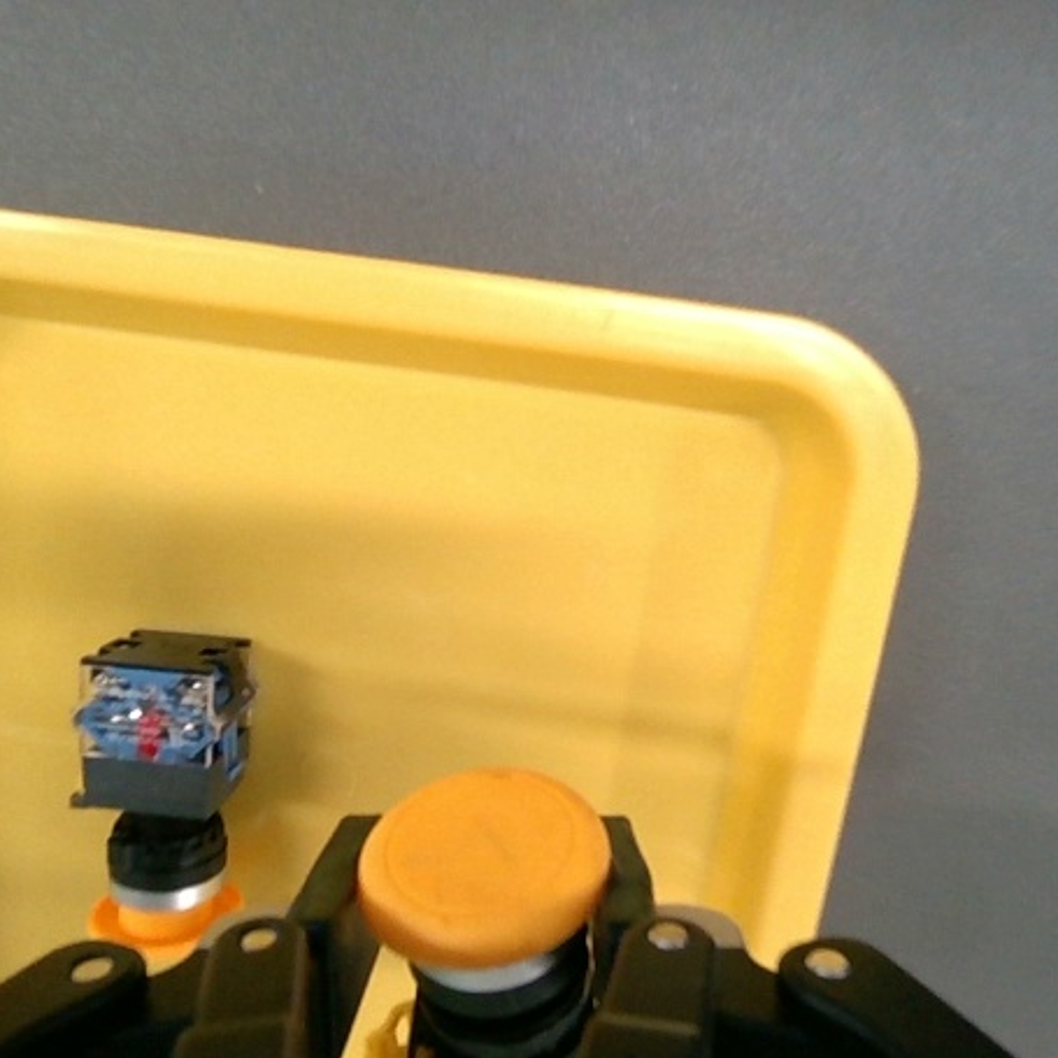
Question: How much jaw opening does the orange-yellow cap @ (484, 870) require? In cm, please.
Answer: Looks like 3.7 centimetres.

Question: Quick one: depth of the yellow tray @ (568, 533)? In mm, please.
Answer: The depth is 237 millimetres.

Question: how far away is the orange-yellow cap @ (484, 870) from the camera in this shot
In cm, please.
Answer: Looks like 13.0 centimetres.

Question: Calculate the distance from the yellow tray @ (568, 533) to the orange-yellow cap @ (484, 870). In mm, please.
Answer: Around 121 millimetres.

